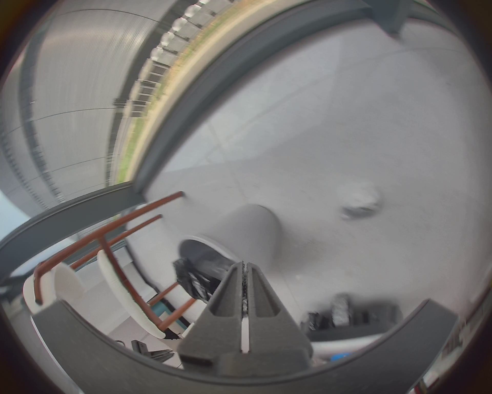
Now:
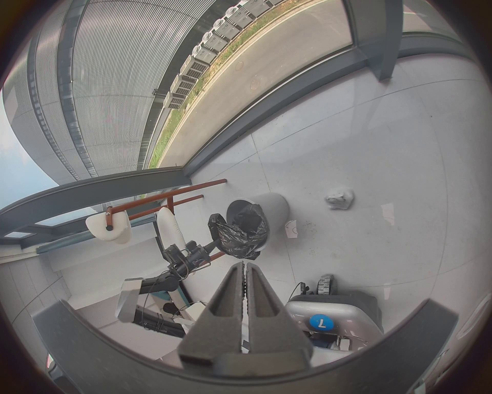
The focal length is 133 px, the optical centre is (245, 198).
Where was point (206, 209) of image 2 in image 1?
[169, 231]
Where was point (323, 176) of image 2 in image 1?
[329, 169]
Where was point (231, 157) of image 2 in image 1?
[183, 159]
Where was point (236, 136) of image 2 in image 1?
[185, 127]
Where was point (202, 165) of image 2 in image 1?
[153, 176]
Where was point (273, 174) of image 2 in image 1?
[248, 176]
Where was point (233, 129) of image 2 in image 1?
[178, 116]
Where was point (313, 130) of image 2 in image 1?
[305, 97]
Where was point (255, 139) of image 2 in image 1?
[211, 126]
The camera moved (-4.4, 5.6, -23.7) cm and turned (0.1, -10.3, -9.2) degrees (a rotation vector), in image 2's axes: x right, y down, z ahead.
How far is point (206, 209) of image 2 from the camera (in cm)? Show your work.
Match in image 1: (169, 231)
Lens distortion: too large to triangulate
Depth by eye ~ 108.2 cm
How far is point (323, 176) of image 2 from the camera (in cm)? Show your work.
Match in image 1: (329, 169)
Lens distortion: too large to triangulate
Depth by eye ~ 48.8 cm
